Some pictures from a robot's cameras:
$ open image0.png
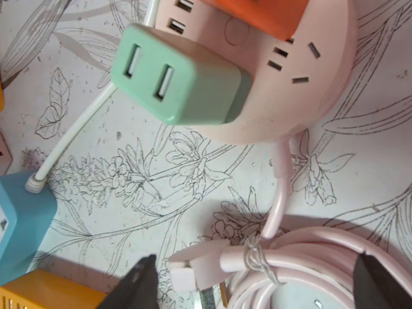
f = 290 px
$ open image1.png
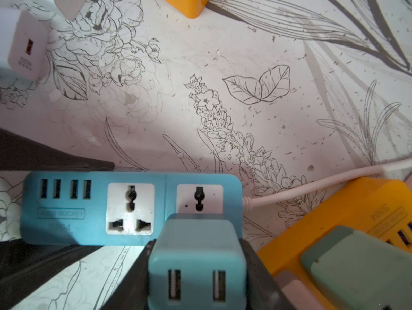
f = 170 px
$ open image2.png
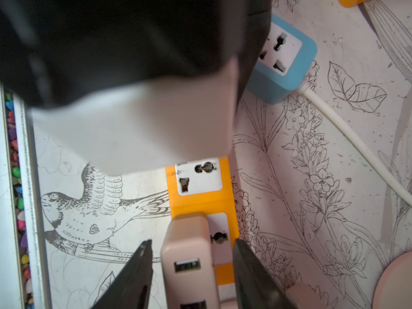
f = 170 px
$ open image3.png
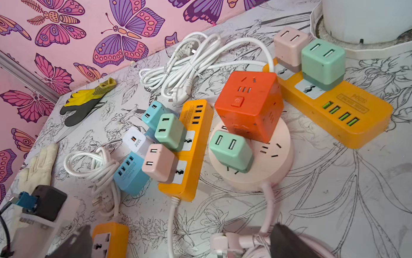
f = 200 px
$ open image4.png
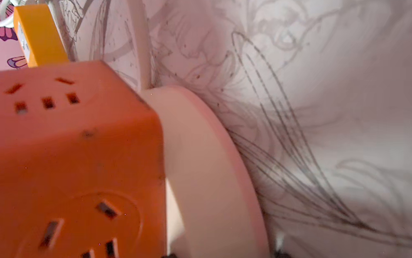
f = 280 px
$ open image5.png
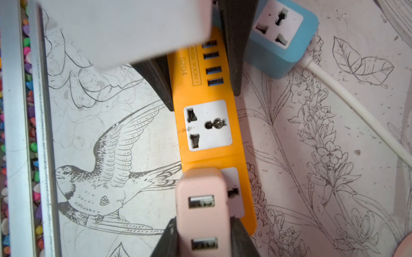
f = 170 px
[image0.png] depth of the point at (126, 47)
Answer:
Around 0.115 metres
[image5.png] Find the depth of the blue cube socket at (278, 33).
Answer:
Around 0.148 metres
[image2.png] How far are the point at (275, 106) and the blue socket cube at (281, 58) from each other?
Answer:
Around 0.043 metres
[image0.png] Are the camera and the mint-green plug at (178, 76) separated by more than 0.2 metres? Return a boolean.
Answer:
False
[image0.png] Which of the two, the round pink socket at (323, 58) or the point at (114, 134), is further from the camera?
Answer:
The point at (114, 134)
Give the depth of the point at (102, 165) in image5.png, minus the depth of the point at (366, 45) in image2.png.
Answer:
-0.034 metres
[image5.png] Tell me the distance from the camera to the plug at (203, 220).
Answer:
Around 0.082 metres
